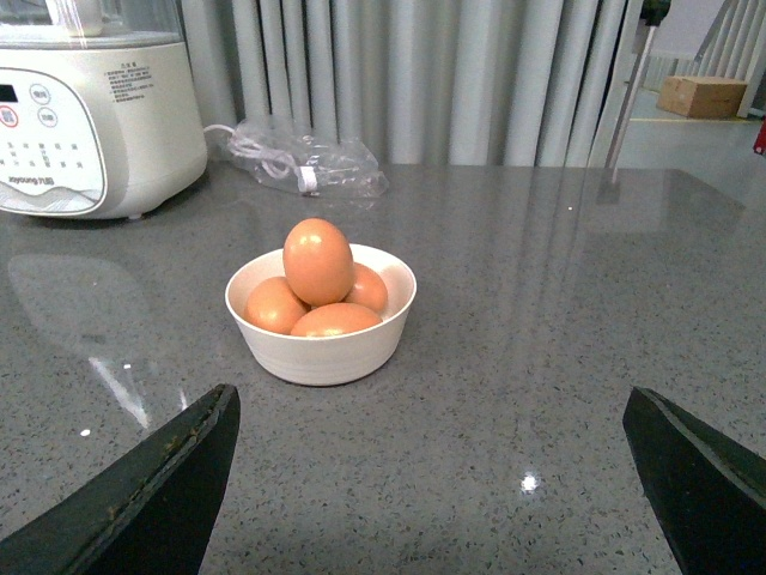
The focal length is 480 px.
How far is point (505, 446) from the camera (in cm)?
25.0
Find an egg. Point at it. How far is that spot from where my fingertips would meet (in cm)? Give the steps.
Where the fingertips would meet: pixel (421, 400), depth ≈ 10.0 cm
Egg: pixel (317, 258), depth ≈ 27.8 cm
Ahead = object depth − fingertip depth = 27.8 − 10.0 = 17.8 cm
Right of the fingertips ≈ -4.6 cm
Down from the fingertips ≈ -4.3 cm
Total distance = √(ahead² + right² + down²) = √(17.8² + (-4.6)² + (-4.3)²) = 18.9 cm
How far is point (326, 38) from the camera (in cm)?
62.2
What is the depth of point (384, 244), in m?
0.463
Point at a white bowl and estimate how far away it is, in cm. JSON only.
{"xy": [333, 359], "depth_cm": 26.6}
